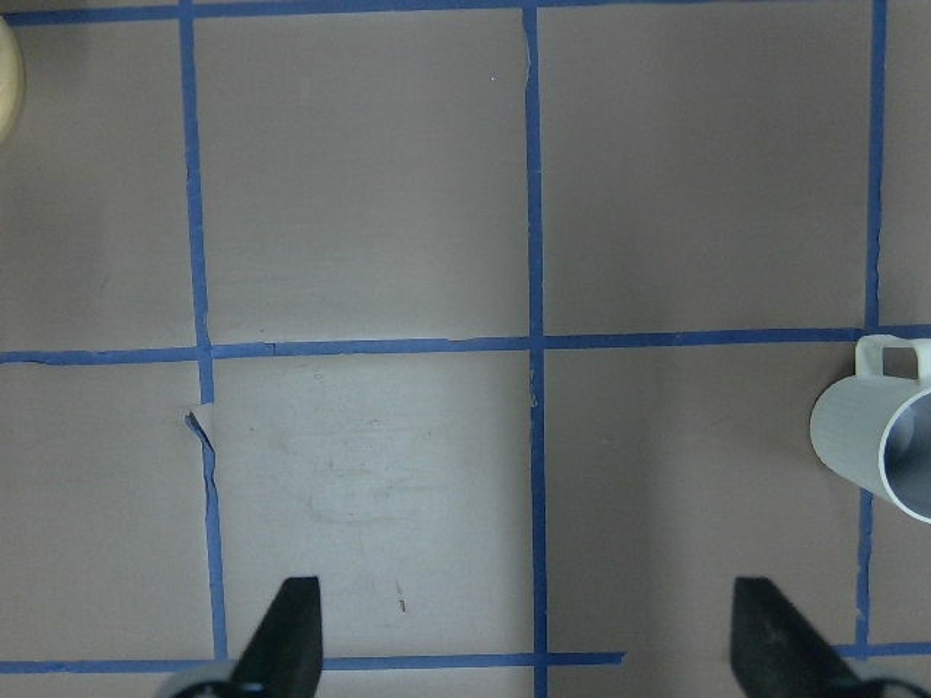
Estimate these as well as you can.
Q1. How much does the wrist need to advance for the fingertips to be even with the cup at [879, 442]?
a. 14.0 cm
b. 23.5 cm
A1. b. 23.5 cm

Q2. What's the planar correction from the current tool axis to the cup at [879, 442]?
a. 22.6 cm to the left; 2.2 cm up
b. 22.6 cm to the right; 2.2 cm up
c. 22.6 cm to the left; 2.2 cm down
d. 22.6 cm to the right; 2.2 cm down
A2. d. 22.6 cm to the right; 2.2 cm down

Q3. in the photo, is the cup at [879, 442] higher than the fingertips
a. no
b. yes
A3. b. yes

